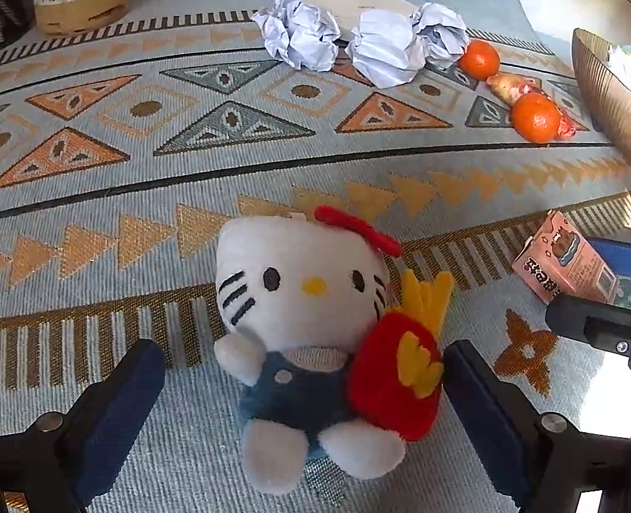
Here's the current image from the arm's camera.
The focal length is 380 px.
Check whether the camera can see a patterned mat. Answer yes or no. Answer: Yes
